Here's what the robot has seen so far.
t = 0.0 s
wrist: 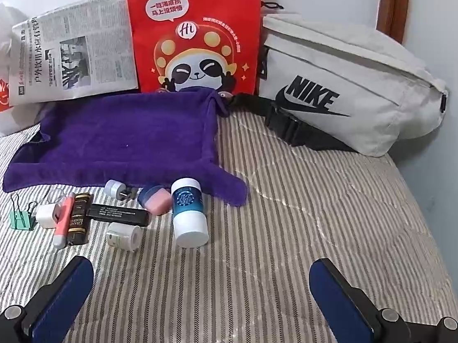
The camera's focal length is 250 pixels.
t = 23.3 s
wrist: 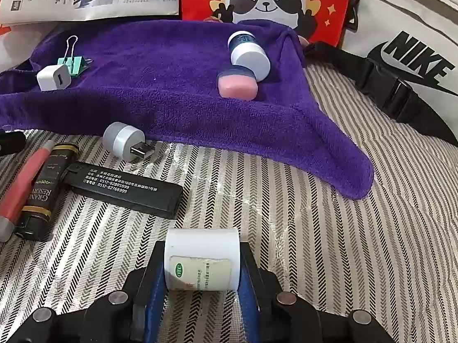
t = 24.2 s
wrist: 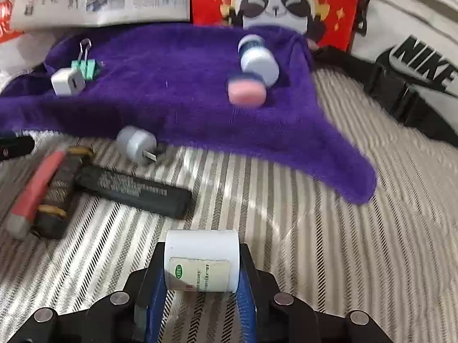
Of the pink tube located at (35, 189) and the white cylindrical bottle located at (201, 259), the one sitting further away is the pink tube.
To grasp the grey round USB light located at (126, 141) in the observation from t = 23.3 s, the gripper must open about one inch.
